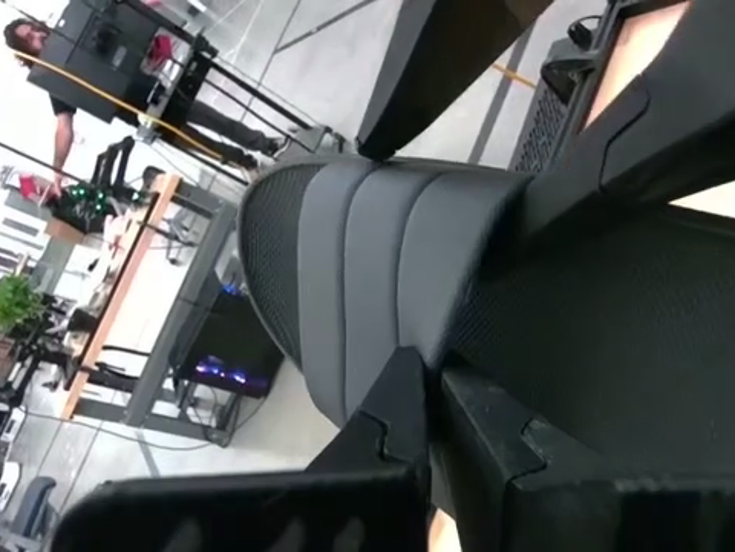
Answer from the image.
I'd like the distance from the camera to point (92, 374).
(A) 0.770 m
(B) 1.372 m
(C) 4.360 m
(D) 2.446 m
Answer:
(D) 2.446 m
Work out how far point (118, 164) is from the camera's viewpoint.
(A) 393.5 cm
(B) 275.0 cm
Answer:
(B) 275.0 cm
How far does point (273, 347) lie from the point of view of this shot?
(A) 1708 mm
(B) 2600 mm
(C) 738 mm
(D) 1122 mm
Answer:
(B) 2600 mm
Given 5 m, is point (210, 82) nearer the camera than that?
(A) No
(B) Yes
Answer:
(B) Yes
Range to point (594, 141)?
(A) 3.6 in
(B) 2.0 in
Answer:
(A) 3.6 in
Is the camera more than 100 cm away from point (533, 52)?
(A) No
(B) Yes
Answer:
(B) Yes
